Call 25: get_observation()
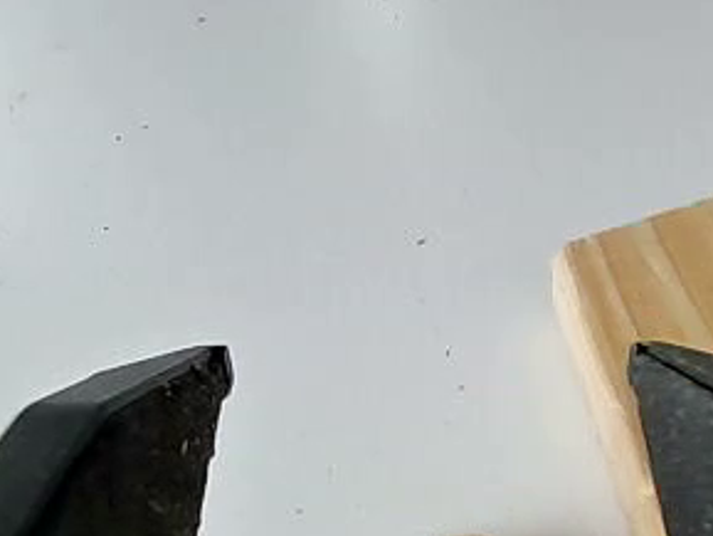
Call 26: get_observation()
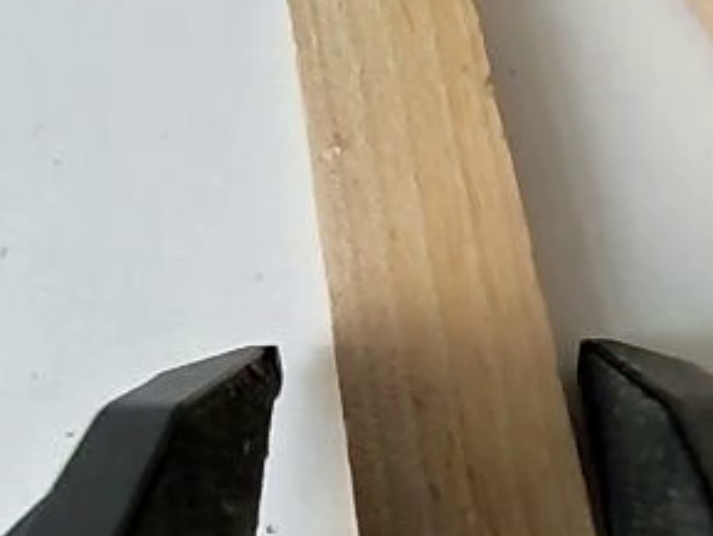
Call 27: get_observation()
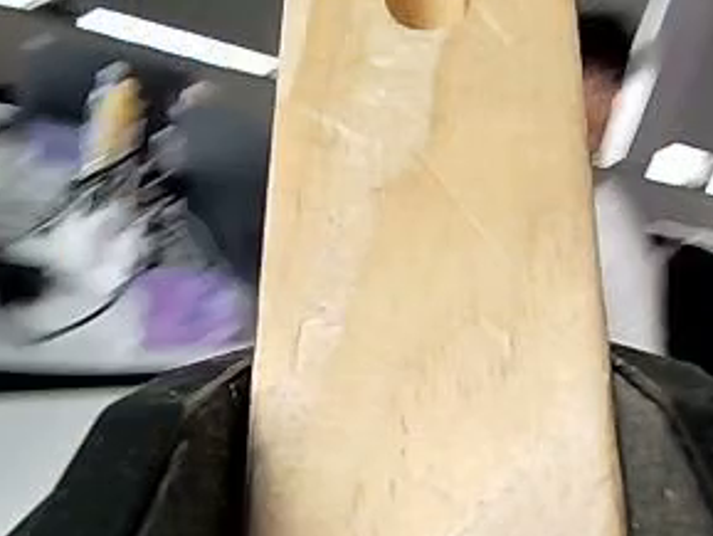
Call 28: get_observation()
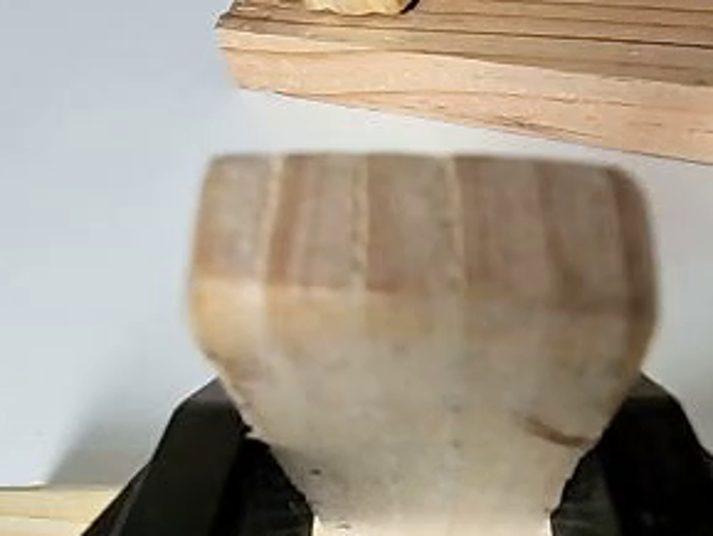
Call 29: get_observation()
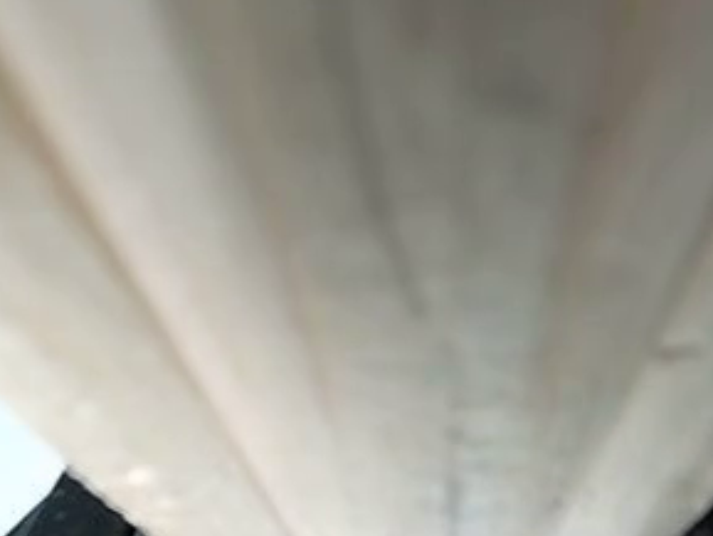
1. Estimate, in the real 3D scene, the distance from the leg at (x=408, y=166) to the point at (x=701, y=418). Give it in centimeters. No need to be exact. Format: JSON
{"answer_cm": 3}
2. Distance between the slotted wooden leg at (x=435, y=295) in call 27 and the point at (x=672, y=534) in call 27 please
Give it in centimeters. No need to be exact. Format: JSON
{"answer_cm": 3}
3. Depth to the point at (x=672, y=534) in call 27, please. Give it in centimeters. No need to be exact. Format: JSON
{"answer_cm": 6}
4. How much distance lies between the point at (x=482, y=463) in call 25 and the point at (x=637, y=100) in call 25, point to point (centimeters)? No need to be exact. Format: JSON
{"answer_cm": 13}
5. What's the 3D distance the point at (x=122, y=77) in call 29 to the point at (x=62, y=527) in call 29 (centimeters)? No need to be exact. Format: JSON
{"answer_cm": 4}
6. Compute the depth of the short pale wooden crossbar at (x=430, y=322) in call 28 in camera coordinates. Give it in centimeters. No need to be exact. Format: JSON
{"answer_cm": 5}
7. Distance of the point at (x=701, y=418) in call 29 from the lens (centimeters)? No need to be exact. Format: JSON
{"answer_cm": 5}
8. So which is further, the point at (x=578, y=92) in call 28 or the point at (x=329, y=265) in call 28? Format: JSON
{"answer": "point at (x=578, y=92) in call 28"}
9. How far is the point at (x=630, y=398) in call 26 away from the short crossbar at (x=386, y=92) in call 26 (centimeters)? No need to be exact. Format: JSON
{"answer_cm": 6}
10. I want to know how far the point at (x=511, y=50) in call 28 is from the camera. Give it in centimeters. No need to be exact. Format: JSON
{"answer_cm": 21}
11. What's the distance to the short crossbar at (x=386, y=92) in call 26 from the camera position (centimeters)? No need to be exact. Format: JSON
{"answer_cm": 11}
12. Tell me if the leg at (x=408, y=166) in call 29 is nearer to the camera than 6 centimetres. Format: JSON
{"answer": true}
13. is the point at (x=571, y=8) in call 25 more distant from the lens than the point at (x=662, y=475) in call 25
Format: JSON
{"answer": true}
